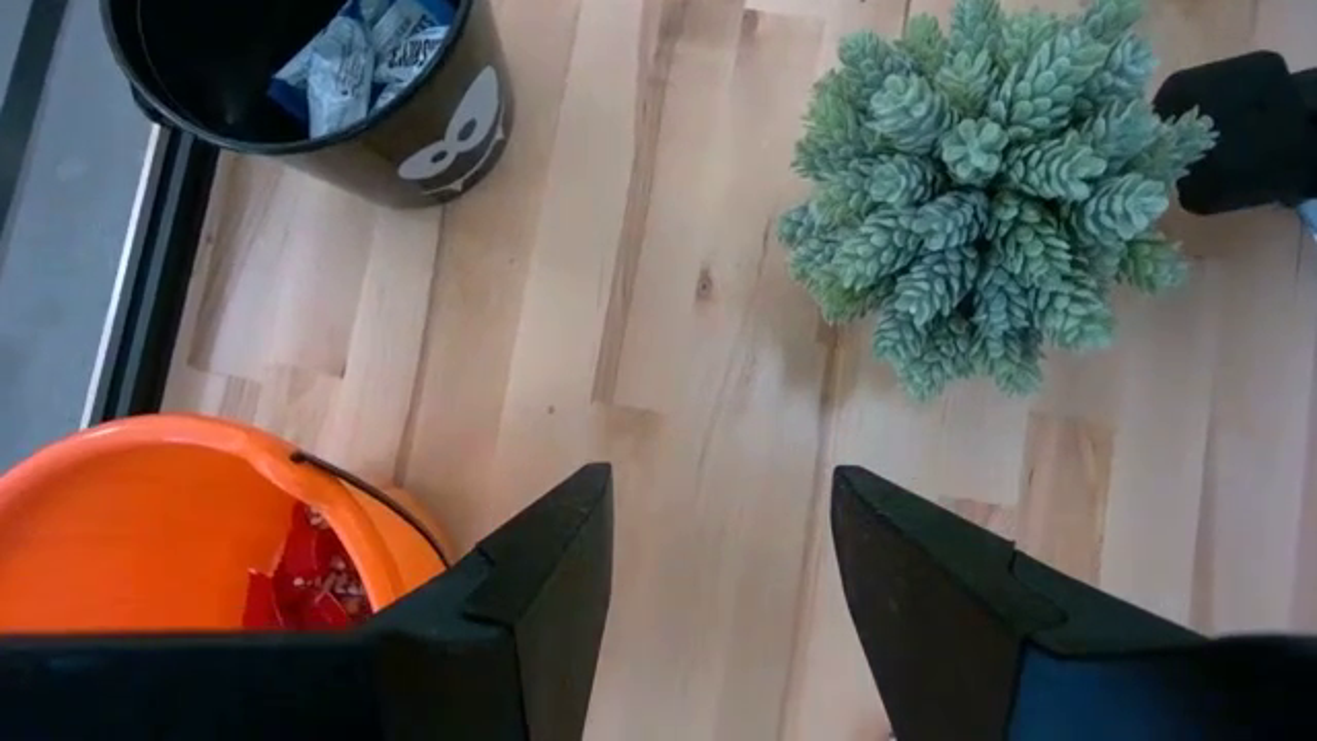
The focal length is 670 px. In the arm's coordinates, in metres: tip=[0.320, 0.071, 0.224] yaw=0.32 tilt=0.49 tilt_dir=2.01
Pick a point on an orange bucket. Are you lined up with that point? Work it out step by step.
Orange bucket: pixel (149, 505)
Where the gripper would land: (714, 477)
Offset right in the picture ≈ -0.219 m
Offset up in the picture ≈ -0.010 m
Picture right, in the arm's axes = (cos(yaw), sin(yaw)) = (cos(0.32), sin(0.32)) = (0.949, 0.315)
Picture up, in the arm's axes = (-sin(yaw), cos(yaw)) = (-0.315, 0.949)
Move = offset right × picture right + offset up × picture up = -0.219 × (0.949, 0.315) + (-0.010) × (-0.315, 0.949) = (-0.205, -0.078) m
Target = tip + move = (0.320, 0.071) + (-0.205, -0.078) = (0.115, -0.007) m
Distance to move = √((-0.205)² + (-0.078)²) = 0.219 m
Lined up (within 0.02 m)? 0.219 ≥ 0.02, so no
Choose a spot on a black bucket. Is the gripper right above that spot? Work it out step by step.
Black bucket: pixel (202, 52)
Where the gripper would land: (714, 477)
Offset right in the picture ≈ -0.220 m
Offset up in the picture ≈ 0.184 m
Picture right, in the arm's axes = (cos(yaw), sin(yaw)) = (cos(0.32), sin(0.32)) = (0.949, 0.315)
Picture up, in the arm's axes = (-sin(yaw), cos(yaw)) = (-0.315, 0.949)
Move = offset right × picture right + offset up × picture up = -0.220 × (0.949, 0.315) + 0.184 × (-0.315, 0.949) = (-0.267, 0.105) m
Target = tip + move = (0.320, 0.071) + (-0.267, 0.105) = (0.053, 0.176) m
Distance to move = √((-0.267)² + 0.105²) = 0.287 m
Lined up (within 0.02 m)? 0.287 ≥ 0.02, so no
